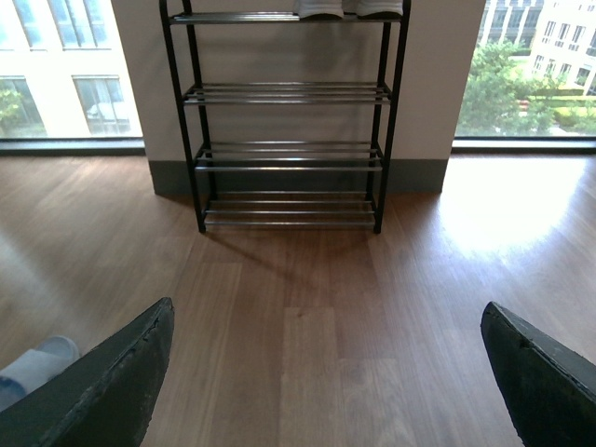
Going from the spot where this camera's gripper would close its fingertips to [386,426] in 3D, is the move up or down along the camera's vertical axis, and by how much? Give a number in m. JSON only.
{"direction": "down", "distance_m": 0.298}

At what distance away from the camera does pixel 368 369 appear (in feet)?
2.242

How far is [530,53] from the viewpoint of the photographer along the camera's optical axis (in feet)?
4.267

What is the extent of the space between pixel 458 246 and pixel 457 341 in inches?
13.19

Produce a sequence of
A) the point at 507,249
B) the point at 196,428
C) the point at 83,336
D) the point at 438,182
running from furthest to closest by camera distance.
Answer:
the point at 438,182 > the point at 507,249 > the point at 83,336 > the point at 196,428

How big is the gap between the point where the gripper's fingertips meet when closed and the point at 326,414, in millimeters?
588

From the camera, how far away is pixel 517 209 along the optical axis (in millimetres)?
1144

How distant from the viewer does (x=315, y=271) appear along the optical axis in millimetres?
917

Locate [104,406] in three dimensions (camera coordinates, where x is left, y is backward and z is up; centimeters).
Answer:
(3.6, -6.9, -3.3)

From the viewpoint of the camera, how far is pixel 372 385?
65.8 centimetres

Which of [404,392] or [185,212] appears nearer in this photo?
[404,392]

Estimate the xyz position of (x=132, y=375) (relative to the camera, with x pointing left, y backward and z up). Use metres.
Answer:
(0.035, -0.077, -0.031)

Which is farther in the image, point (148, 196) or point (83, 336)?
point (148, 196)

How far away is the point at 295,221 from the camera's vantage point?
111.0cm

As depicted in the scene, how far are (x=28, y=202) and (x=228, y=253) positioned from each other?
76.0 cm

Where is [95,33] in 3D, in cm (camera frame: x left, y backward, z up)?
(70.2, -127.1, 67.5)

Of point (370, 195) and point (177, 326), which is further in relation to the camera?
point (370, 195)

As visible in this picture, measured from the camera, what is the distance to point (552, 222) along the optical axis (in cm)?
108.5

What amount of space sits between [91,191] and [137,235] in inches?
14.73

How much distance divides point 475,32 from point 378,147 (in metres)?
0.379

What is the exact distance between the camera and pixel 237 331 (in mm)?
761

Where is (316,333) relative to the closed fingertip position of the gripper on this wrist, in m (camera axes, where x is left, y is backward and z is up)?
(-0.029, -0.655, -0.193)

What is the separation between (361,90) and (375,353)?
68.6 centimetres

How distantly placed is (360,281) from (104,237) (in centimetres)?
71.8

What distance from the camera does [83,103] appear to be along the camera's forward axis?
1399mm

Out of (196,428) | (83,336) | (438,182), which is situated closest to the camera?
(196,428)

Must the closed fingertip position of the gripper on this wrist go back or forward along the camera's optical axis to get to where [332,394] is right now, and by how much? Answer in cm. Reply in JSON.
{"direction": "forward", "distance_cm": 54.4}
